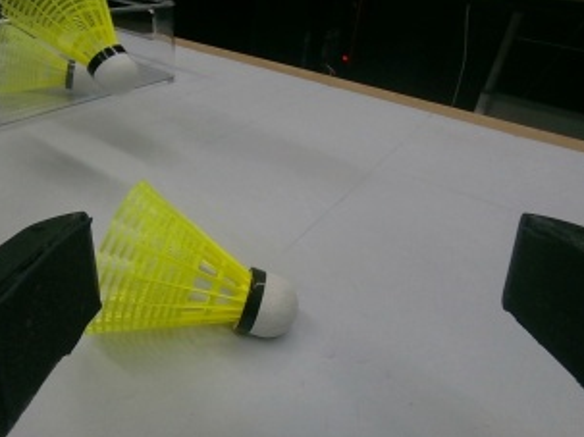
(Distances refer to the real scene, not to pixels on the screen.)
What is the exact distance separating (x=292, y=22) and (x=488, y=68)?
0.70 m

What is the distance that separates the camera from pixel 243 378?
16.4 centimetres

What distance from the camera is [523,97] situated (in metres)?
1.49

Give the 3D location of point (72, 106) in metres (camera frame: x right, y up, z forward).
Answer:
(-0.196, 0.100, 0.359)

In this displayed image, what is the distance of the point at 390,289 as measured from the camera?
216mm

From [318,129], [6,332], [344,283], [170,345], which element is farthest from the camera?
[318,129]

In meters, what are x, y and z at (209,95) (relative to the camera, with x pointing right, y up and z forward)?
(-0.083, 0.124, 0.415)

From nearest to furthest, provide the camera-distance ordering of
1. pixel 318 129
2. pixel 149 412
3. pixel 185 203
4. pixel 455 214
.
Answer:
1. pixel 149 412
2. pixel 185 203
3. pixel 455 214
4. pixel 318 129

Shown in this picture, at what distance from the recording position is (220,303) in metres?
0.16

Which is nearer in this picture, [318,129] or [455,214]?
[455,214]

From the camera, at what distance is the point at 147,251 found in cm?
15.0

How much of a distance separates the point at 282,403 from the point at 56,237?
0.379 feet

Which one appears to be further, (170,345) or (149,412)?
(170,345)

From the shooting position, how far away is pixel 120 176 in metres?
0.27

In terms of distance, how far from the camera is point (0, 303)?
0.178 ft

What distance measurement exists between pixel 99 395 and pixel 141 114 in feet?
0.88

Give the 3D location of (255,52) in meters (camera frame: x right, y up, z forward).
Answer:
(-0.133, 0.595, 1.491)

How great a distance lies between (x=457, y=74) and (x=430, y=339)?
1584mm

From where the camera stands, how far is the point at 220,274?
0.16m

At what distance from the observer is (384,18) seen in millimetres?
1742

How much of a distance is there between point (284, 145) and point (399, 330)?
7.46 inches

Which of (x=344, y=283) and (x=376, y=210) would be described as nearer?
(x=344, y=283)

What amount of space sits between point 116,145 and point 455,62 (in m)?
1.53
